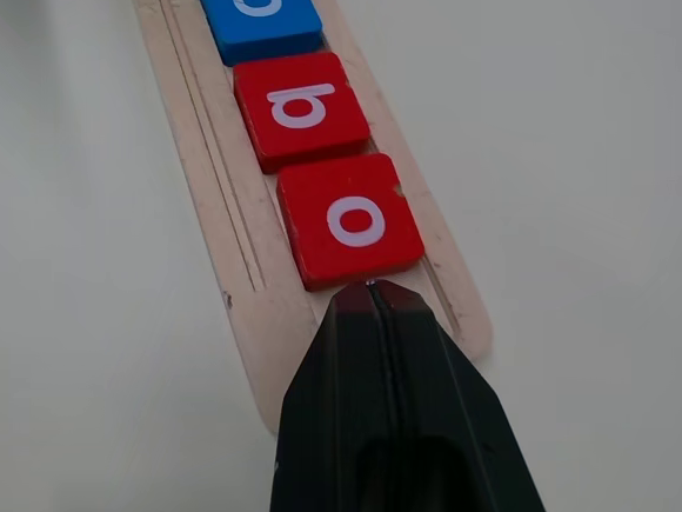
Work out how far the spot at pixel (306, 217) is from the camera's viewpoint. approximately 11.5 centimeters
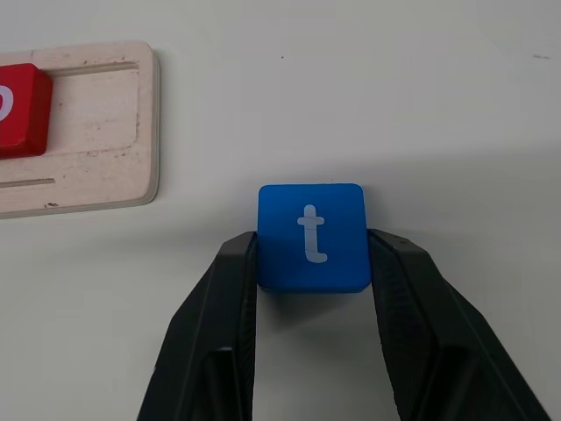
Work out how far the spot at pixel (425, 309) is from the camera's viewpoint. approximately 6.3 centimeters
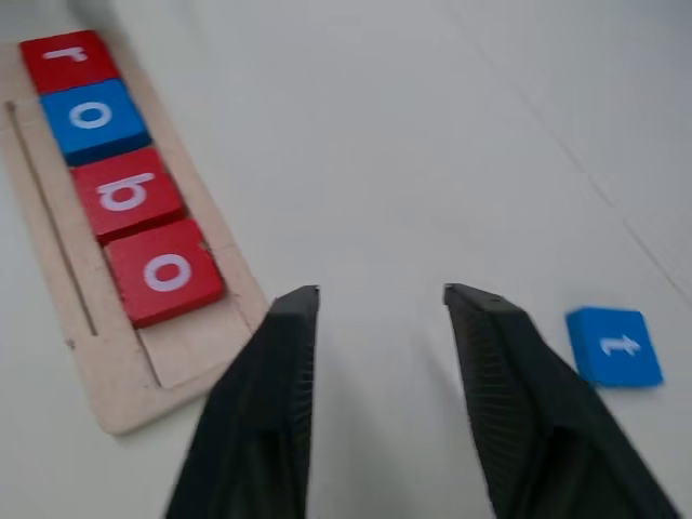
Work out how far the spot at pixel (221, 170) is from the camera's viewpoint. approximately 17.9 centimeters
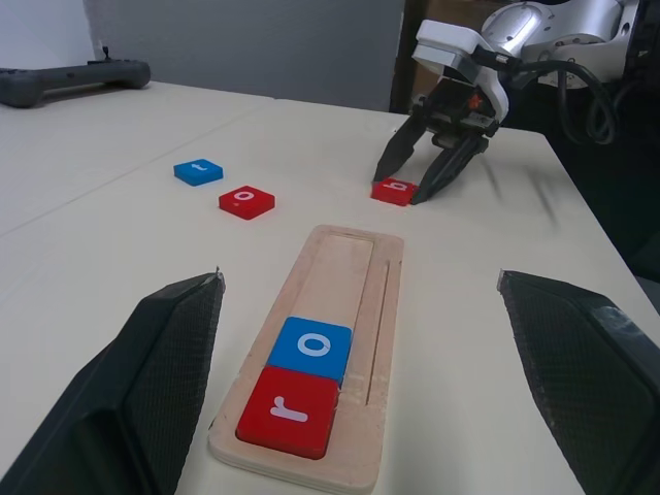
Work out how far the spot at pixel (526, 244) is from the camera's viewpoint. approximately 28.9 centimeters
